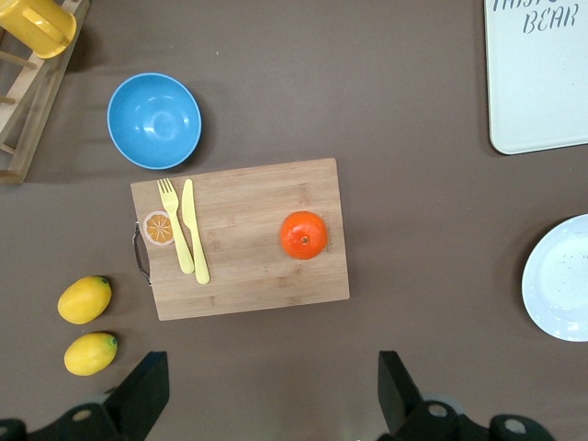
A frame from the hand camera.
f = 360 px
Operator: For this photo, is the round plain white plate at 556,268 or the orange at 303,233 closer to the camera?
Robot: The orange.
